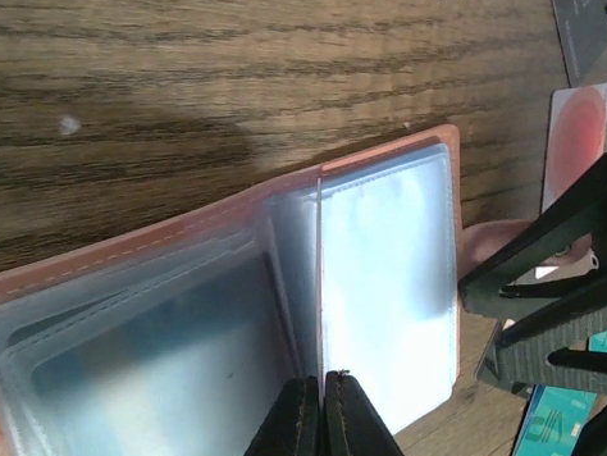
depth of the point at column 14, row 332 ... 4 inches
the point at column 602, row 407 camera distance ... 13 inches
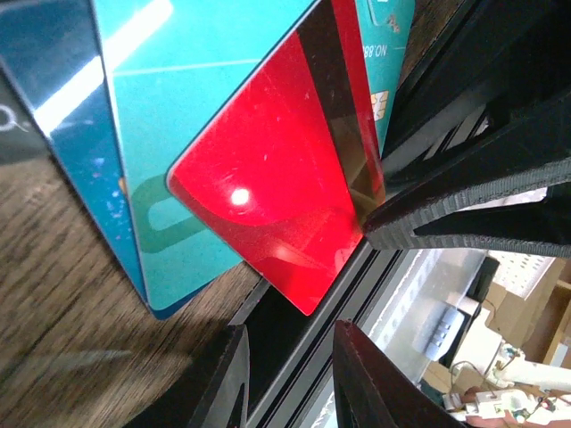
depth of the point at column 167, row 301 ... 3 inches
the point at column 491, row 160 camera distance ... 4 inches
